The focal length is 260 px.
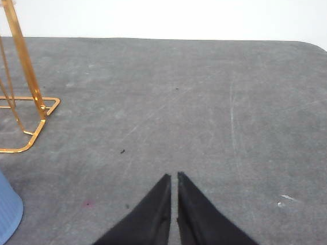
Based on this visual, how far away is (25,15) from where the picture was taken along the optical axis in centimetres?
66.8

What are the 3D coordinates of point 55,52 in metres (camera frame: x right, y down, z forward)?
(-0.241, -0.157, 0.595)

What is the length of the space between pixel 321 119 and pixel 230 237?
1.226 feet

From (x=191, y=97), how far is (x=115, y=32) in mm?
362

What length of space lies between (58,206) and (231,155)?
7.63 inches

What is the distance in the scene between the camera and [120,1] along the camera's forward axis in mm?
643

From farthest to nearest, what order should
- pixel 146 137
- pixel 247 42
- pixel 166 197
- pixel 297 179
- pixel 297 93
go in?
pixel 247 42 → pixel 297 93 → pixel 146 137 → pixel 297 179 → pixel 166 197

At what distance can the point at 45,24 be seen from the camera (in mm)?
680

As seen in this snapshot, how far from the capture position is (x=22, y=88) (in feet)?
1.48

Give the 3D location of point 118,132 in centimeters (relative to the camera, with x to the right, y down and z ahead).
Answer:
(-5.9, 1.3, 34.7)

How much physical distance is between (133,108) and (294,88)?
292mm

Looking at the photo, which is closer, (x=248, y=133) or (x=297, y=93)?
(x=248, y=133)

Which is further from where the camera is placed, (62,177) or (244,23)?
(244,23)

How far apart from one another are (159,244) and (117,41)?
65.3cm

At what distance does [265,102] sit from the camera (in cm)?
41.8

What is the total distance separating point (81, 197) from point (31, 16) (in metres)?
0.59

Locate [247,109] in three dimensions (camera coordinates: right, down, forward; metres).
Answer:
(0.130, -0.019, 0.397)

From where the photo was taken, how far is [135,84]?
1.538 feet

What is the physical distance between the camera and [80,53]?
23.51 inches

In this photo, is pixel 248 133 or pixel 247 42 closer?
pixel 248 133

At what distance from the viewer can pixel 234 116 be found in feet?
1.25

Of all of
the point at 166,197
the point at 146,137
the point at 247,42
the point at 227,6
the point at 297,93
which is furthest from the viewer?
the point at 247,42

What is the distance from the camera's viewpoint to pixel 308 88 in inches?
18.19
